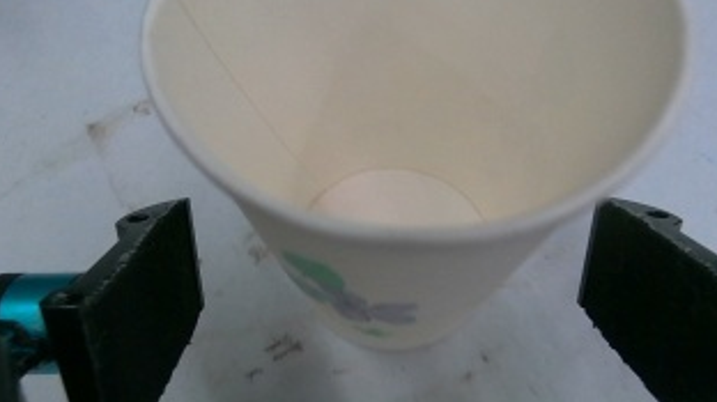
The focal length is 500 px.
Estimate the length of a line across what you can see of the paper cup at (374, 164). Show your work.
Physical span ~ 4.9 cm
Edges: (196, 164), (637, 164)
Span in pixels = 637 - 196 = 441 px
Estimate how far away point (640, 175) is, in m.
0.146
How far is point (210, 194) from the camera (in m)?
0.149
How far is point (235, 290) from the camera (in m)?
0.135
